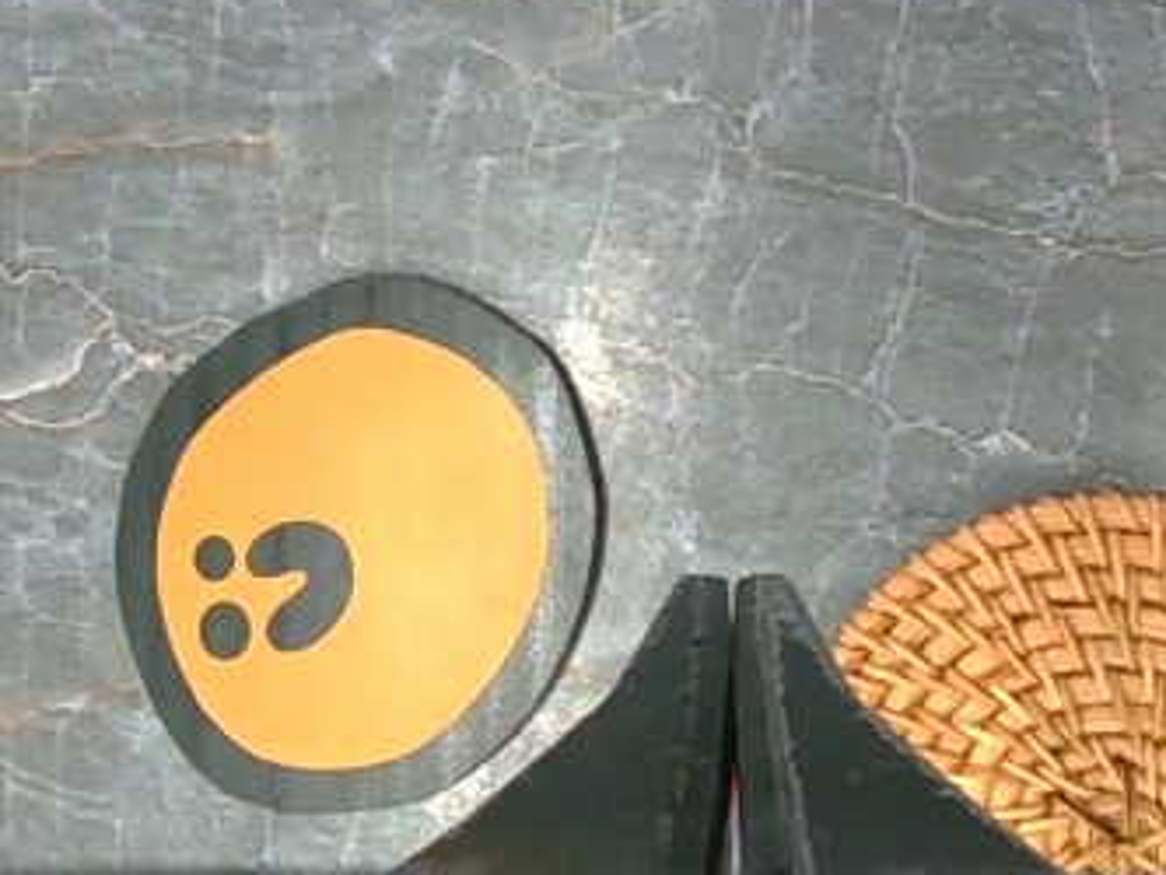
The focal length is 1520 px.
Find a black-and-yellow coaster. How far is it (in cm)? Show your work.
Location: (358, 512)
Edge pixels: (357, 278), (357, 806)
Apparent span = 806 - 278 = 528 px
Real span ≈ 8.7 cm
Distance = focal length · real span / apparent span = 1520 · 8.7 / 528 = 25.0 cm
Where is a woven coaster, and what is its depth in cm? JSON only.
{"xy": [1153, 680], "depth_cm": 21.8}
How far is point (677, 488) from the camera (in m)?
0.239
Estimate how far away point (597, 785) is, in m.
0.092
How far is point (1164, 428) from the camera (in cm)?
22.3
